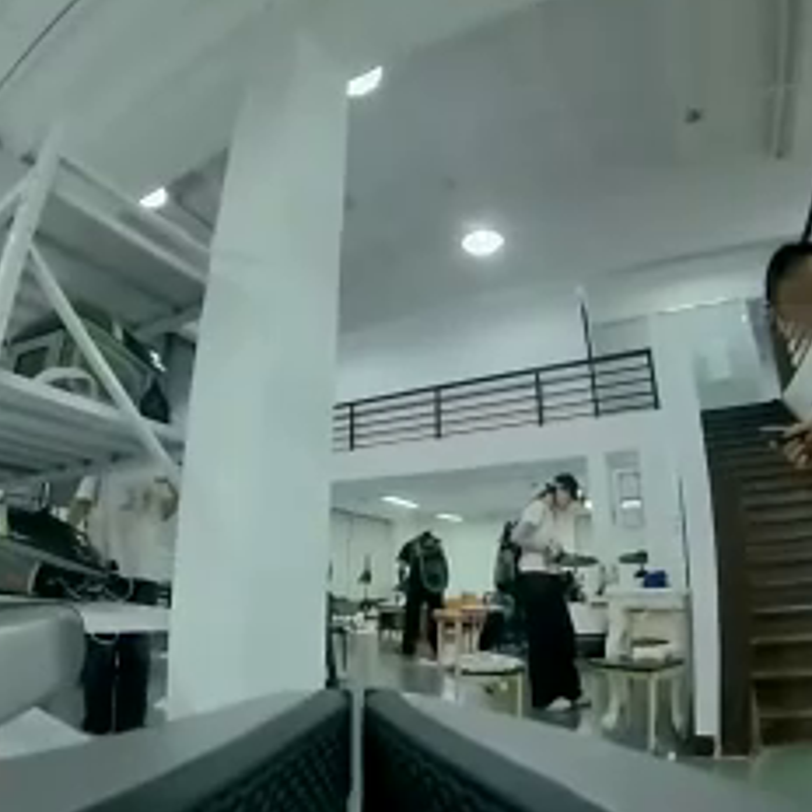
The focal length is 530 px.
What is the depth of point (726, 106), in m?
4.21
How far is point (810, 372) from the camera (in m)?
3.88
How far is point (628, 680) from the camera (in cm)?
251.1
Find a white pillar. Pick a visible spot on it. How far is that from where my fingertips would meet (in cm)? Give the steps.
Where the fingertips would meet: at (333, 686), depth ≈ 10.7 cm
White pillar: at (253, 439), depth ≈ 100.1 cm
Ahead = object depth - fingertip depth = 100.1 - 10.7 = 89.4 cm
Right of the fingertips ≈ -20.9 cm
Down from the fingertips ≈ -5.0 cm
Distance = sqrt(ahead^2 + right^2 + down^2) = sqrt(89.4^2 + (-20.9)^2 + (-5.0)^2) = 91.9 cm
